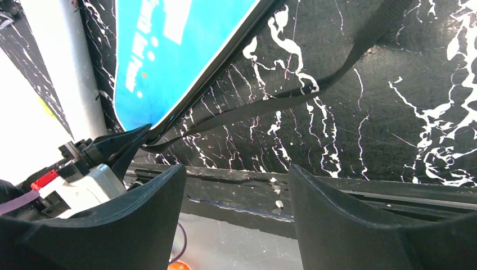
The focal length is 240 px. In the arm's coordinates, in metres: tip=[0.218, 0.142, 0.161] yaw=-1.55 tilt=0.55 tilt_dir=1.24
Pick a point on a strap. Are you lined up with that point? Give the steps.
Strap: pixel (390, 11)
Spot straight below the gripper: (309, 78)
Error right in the picture ≈ 0.051 m
Error up in the picture ≈ 0.069 m
Picture right, in the arm's axes = (cos(yaw), sin(yaw)) = (cos(-1.55), sin(-1.55)) = (0.021, -1.000)
Picture up, in the arm's axes = (-sin(yaw), cos(yaw)) = (1.000, 0.021)
Move = error right × picture right + error up × picture up = 0.051 × (0.021, -1.000) + 0.069 × (1.000, 0.021) = (0.070, -0.050) m
Goal = tip + move = (0.218, 0.142) + (0.070, -0.050) = (0.288, 0.092) m
Length of the move = √(0.070² + (-0.050)²) = 0.086 m
Lined up (within 0.02 m)? 0.086 ≥ 0.02, so no
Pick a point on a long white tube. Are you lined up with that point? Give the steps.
Long white tube: pixel (53, 17)
Spot straight below the gripper: (309, 78)
Error right in the picture ≈ -0.343 m
Error up in the picture ≈ 0.030 m
Picture right, in the arm's axes = (cos(yaw), sin(yaw)) = (cos(-1.55), sin(-1.55)) = (0.021, -1.000)
Picture up, in the arm's axes = (-sin(yaw), cos(yaw)) = (1.000, 0.021)
Move = error right × picture right + error up × picture up = -0.343 × (0.021, -1.000) + 0.030 × (1.000, 0.021) = (0.023, 0.344) m
Goal = tip + move = (0.218, 0.142) + (0.023, 0.344) = (0.241, 0.486) m
Length of the move = √(0.023² + 0.344²) = 0.345 m
Lined up (within 0.02 m)? 0.345 ≥ 0.02, so no
